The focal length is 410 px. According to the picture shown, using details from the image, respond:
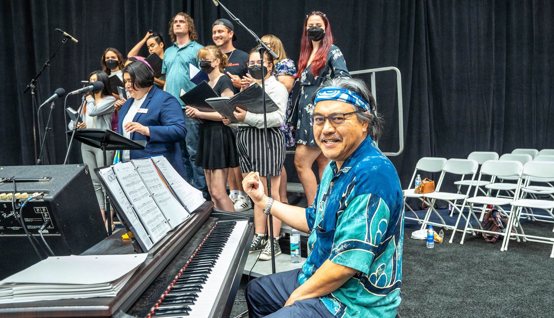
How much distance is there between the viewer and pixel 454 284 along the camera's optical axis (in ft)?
9.86

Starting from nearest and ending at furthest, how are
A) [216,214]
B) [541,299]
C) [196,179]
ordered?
[216,214]
[541,299]
[196,179]

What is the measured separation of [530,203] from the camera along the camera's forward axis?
401 centimetres

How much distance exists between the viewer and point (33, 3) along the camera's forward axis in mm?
5238

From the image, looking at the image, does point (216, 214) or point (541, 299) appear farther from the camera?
point (541, 299)

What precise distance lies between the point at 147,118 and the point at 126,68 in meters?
0.35

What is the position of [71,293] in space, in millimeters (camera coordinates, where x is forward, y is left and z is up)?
(860, 433, -283)

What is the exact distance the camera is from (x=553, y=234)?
4.51m

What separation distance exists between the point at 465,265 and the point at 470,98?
3.55 meters

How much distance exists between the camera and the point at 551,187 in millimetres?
5355

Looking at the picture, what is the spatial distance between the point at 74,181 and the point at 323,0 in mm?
4602

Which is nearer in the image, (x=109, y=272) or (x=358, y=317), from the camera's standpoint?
(x=109, y=272)

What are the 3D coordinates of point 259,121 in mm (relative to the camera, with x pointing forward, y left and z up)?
(2840, 122, 260)

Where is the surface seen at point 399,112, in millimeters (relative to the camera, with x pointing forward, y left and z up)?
(3641, -1093, 413)

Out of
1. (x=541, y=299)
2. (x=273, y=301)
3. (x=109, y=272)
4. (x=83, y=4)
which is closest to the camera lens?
(x=109, y=272)

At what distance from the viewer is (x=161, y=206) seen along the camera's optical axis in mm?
1470

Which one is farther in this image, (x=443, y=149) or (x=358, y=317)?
(x=443, y=149)

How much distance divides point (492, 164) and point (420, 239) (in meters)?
1.26

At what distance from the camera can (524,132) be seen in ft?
21.6

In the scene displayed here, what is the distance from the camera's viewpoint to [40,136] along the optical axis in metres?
4.59

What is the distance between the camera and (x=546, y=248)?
3943 millimetres

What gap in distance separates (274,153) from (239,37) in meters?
2.74

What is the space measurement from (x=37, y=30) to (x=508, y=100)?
6961mm
